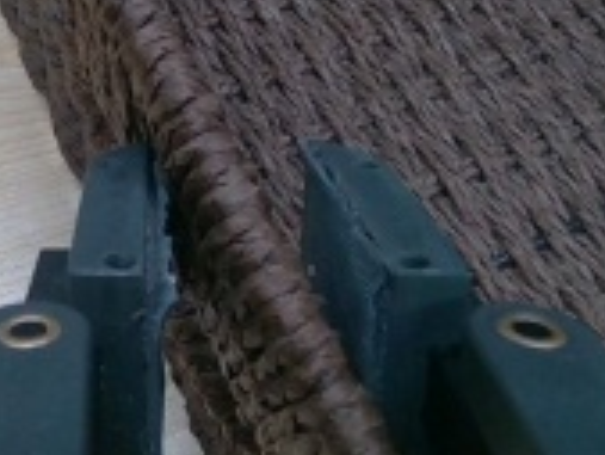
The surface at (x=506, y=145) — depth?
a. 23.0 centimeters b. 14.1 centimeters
a
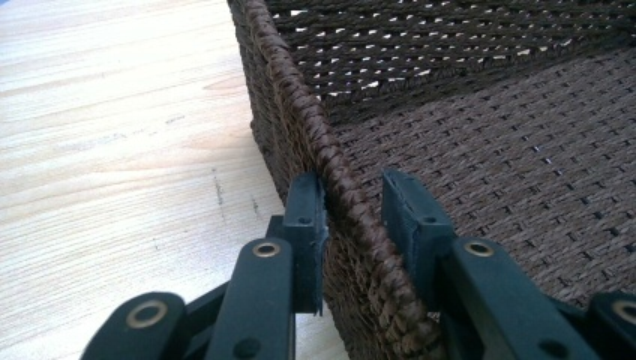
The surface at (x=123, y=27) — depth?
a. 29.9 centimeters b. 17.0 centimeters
a
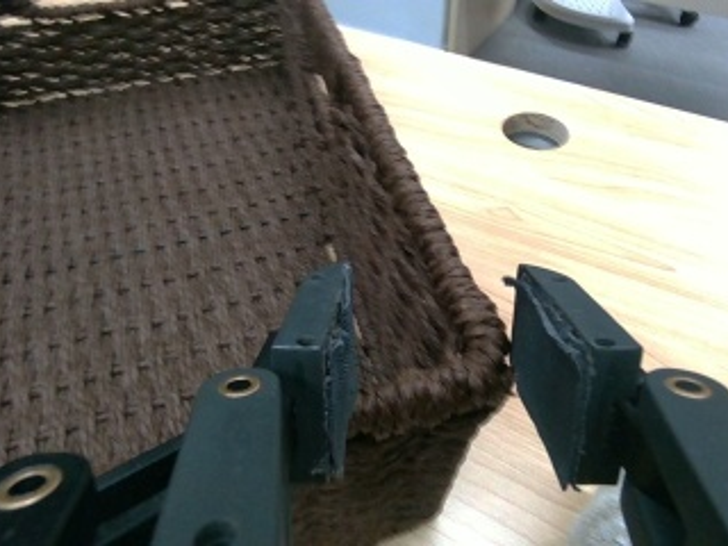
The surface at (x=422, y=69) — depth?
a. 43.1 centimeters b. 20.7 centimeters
a
